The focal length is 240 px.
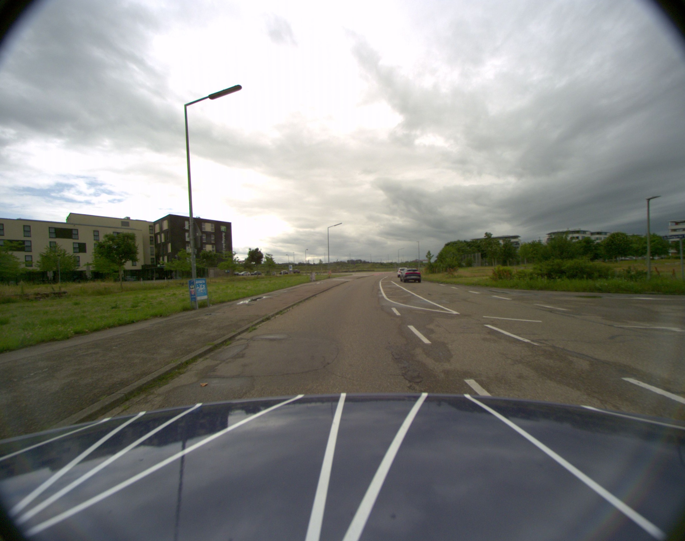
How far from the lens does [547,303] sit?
415 inches

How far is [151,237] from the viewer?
219 ft

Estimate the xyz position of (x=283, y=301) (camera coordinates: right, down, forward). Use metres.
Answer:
(-3.10, 1.45, 12.45)

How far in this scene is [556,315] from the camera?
8.22 metres

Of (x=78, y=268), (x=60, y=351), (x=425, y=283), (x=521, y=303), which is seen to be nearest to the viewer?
(x=60, y=351)

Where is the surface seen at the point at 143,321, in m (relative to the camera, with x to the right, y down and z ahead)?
(-6.52, 1.55, 7.81)

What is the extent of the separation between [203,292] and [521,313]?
1231 cm

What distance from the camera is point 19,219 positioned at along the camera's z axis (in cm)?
4738

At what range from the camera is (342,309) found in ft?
33.0

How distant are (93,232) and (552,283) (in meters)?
82.4

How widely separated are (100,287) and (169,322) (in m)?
23.4

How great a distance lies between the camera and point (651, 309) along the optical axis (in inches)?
337

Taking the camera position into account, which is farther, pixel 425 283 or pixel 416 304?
pixel 425 283

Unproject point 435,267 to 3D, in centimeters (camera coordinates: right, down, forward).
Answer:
(1361, -78, 3573)

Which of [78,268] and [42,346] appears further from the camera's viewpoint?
[78,268]

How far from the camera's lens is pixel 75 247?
53.3 metres

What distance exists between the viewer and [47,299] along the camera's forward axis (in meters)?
16.5

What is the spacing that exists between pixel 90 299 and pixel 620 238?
8835cm

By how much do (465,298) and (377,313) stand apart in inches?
236

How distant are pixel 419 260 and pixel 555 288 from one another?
157 feet

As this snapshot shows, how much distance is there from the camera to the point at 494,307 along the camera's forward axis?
32.2 feet

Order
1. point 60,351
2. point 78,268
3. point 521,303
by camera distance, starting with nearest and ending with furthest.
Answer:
point 60,351 < point 521,303 < point 78,268

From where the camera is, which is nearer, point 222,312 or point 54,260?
point 222,312
